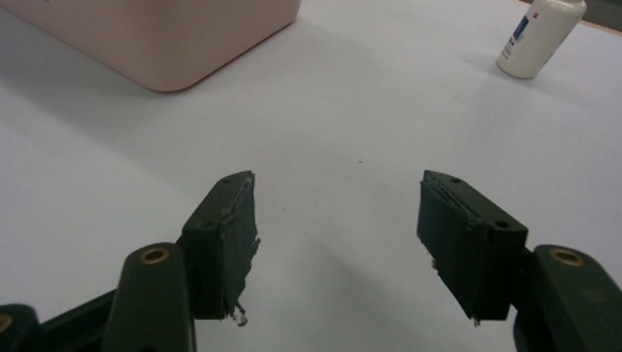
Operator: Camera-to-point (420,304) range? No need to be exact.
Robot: 0.13 m
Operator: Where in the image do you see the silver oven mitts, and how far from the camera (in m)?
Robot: not visible
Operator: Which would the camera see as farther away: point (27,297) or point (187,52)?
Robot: point (187,52)
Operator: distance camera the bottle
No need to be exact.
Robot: 0.21 m
